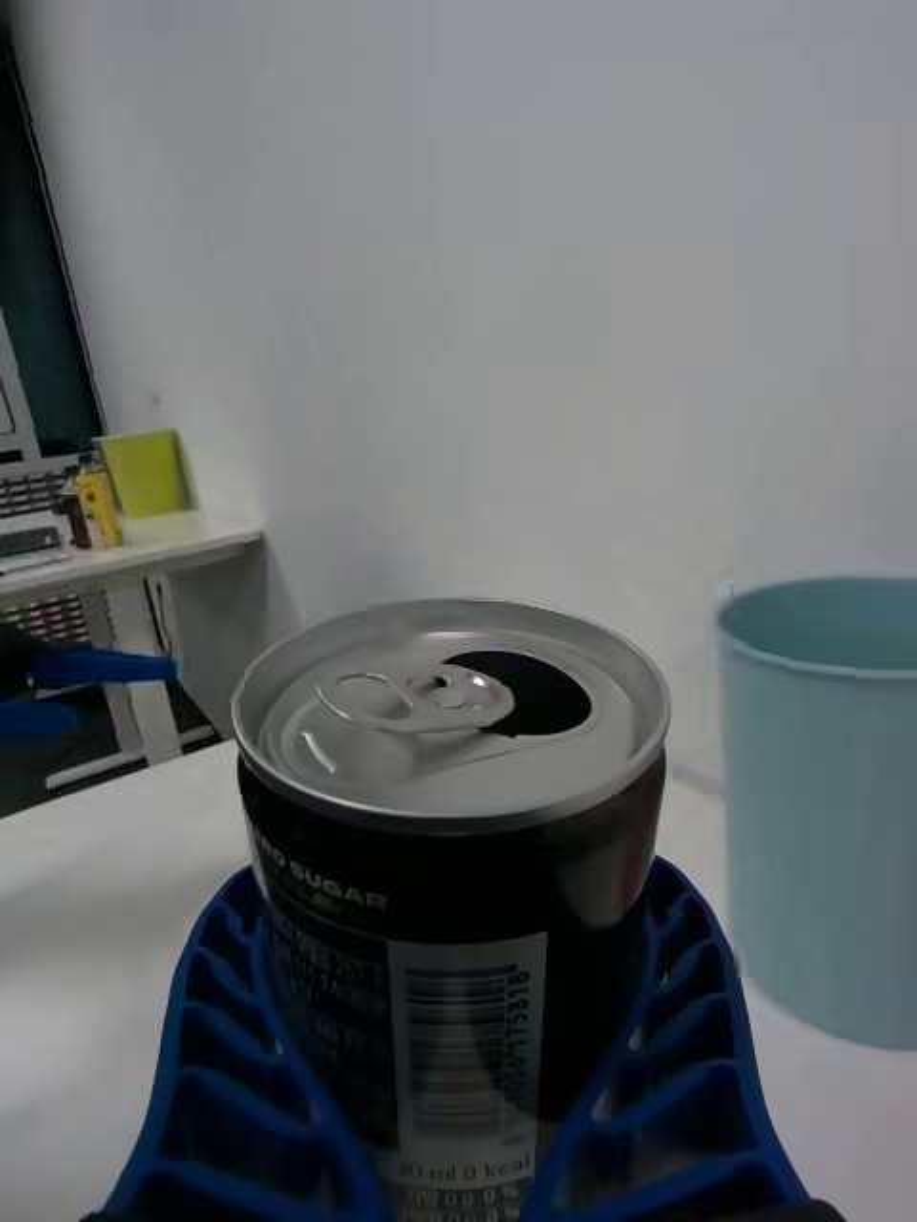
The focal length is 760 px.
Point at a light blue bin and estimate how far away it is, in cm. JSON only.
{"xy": [828, 802], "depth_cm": 36.9}
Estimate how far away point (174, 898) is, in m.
0.606
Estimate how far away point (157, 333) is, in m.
1.993
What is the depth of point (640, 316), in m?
0.603
